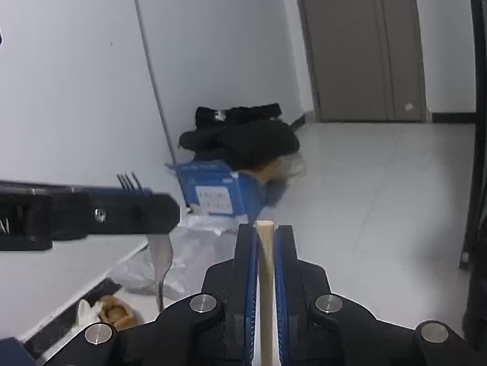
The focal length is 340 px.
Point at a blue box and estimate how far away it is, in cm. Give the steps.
Position in the image: (218, 191)
Edges: (180, 181), (265, 198)
Span in the image = sqrt((265 - 180)^2 + (198 - 181)^2) = 87 px
True span ≈ 38.5 cm
Distance = focal length * true span / span in the image = 340 * 38.5 / 87 = 150.5 cm
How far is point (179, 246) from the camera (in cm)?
112.3
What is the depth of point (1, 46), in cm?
74.6
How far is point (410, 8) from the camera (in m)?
1.990
